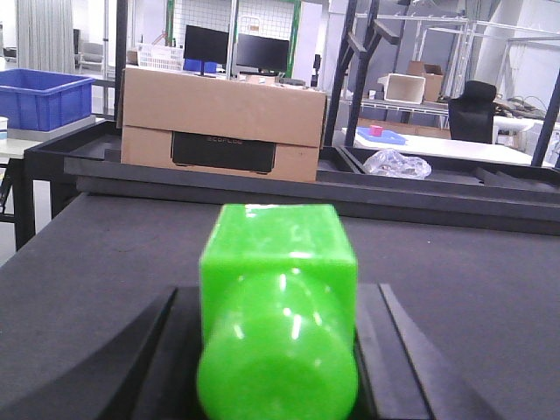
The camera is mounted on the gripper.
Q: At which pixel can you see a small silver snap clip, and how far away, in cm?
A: Not visible.
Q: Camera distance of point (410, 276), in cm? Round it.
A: 79
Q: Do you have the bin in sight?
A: Yes.
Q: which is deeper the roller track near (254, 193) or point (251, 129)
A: No roller track in this image.
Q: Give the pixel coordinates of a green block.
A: (278, 254)
